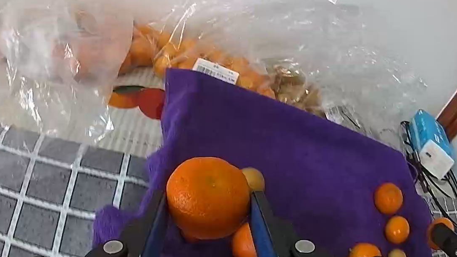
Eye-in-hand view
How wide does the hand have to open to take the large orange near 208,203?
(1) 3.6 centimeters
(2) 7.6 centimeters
(1) 3.6 centimeters
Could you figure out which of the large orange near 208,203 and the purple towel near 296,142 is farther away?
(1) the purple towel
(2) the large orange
(1) the purple towel
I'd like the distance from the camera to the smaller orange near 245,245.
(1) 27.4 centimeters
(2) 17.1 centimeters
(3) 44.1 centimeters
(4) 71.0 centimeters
(2) 17.1 centimeters
